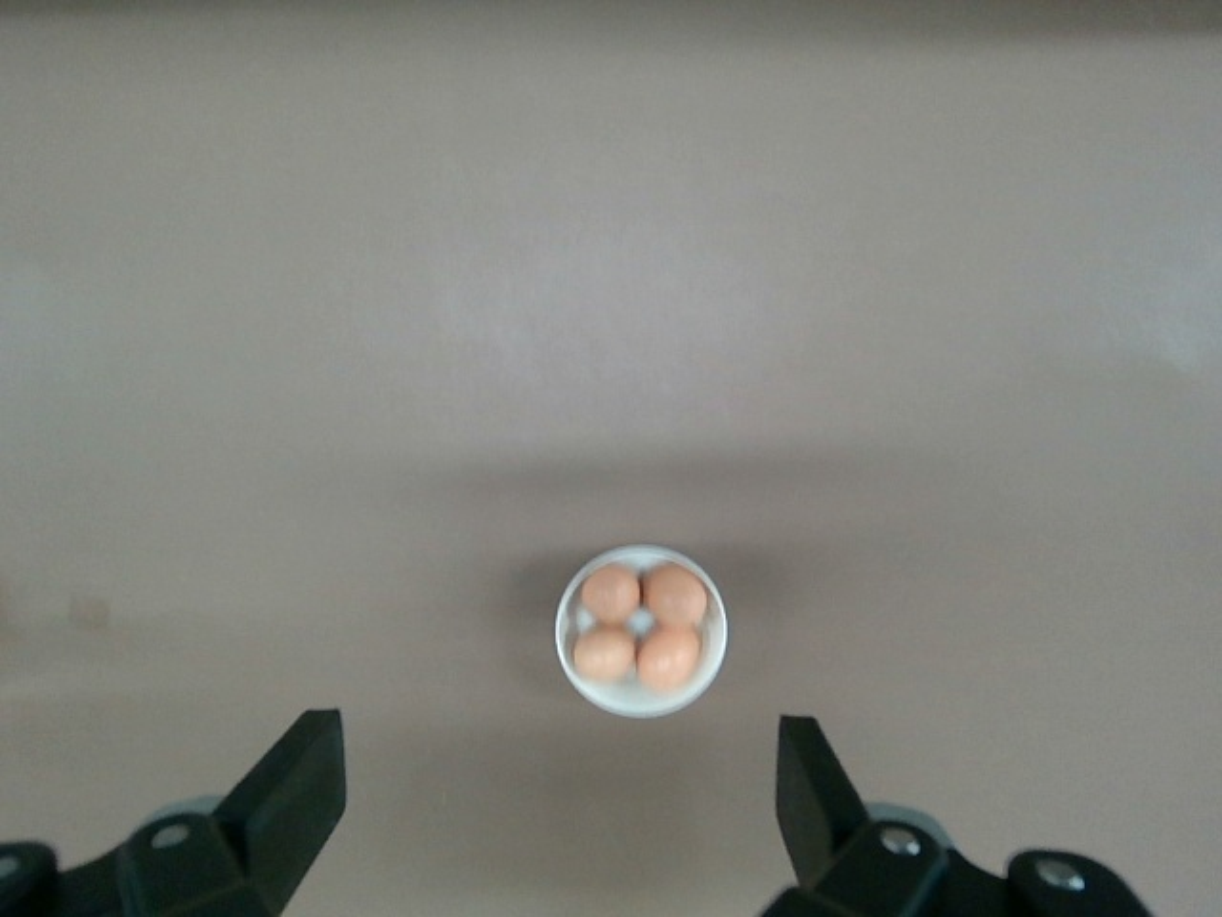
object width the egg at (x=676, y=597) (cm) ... 4.4
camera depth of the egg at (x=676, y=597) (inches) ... 20.2
